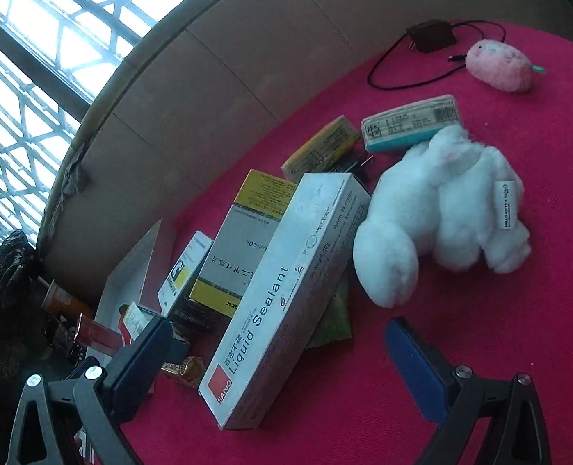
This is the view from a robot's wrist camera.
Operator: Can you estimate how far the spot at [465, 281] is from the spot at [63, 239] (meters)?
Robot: ~0.759 m
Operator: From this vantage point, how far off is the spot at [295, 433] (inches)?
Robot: ~4.6 in
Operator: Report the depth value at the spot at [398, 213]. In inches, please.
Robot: ~4.3 in
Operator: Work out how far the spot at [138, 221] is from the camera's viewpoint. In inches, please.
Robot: ~19.3 in
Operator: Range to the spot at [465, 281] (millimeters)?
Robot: ~110 mm
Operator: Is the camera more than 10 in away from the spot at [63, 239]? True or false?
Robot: true
